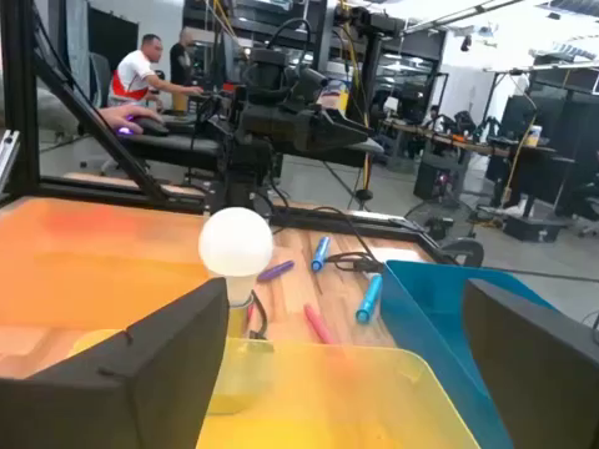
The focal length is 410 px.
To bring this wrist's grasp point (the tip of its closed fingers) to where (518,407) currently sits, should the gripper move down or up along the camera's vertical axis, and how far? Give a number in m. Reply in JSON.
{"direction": "down", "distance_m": 0.018}

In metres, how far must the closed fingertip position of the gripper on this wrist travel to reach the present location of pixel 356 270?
0.525

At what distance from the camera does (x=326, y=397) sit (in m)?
0.324

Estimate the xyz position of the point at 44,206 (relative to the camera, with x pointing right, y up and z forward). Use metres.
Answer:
(-0.320, 0.023, 0.511)

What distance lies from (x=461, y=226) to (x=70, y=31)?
5.078 m

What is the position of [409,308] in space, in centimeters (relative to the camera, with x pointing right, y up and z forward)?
(11.6, -8.8, 41.9)

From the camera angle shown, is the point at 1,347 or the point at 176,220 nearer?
the point at 1,347

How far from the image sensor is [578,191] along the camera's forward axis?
4.535 meters

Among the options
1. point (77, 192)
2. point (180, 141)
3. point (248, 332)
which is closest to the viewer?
point (248, 332)

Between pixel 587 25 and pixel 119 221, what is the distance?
570.0 centimetres

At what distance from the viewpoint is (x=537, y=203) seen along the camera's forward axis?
15.701 feet

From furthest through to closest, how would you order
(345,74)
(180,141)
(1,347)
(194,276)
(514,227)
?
(514,227) > (345,74) > (180,141) > (194,276) > (1,347)

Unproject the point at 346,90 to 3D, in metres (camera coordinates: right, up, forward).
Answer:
(0.167, 0.476, 1.433)

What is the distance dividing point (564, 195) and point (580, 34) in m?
1.856

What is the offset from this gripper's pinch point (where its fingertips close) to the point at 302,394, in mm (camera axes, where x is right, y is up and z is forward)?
(-10, -116, 212)

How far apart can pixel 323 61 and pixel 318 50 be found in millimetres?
32

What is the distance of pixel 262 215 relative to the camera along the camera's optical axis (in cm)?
75.2

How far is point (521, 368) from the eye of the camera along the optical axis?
8.0 centimetres

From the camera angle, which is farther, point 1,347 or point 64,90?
point 64,90

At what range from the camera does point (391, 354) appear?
0.314 metres

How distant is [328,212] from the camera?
851 millimetres

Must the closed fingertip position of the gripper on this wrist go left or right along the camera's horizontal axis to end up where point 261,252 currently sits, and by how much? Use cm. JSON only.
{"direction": "left", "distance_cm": 4.2}

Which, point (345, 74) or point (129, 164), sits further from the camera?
point (345, 74)

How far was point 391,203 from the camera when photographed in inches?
184.76

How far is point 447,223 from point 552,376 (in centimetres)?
302.5

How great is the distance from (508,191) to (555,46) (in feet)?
5.874

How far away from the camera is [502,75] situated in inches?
191.66
